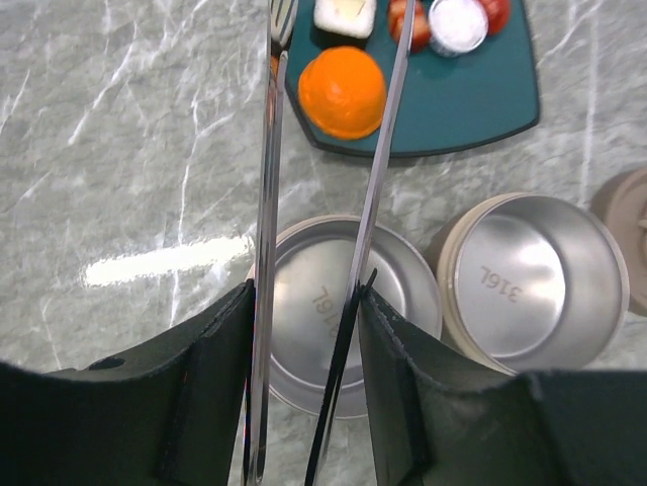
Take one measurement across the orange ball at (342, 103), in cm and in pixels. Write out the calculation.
Physical size ≈ 5.7 cm
Opposite edges: (342, 47), (342, 139)
Apparent size = 139 - 47 = 92 px
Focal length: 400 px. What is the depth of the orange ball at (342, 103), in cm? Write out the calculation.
Distance from the camera = focal length * physical size / apparent size = 400 * 5.7 / 92 = 24.8 cm
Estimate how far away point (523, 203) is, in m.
0.250
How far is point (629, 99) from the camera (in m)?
0.315
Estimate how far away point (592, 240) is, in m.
0.249
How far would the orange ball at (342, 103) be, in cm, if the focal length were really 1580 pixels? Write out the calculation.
Distance from the camera = focal length * physical size / apparent size = 1580 * 5.7 / 92 = 97.9 cm
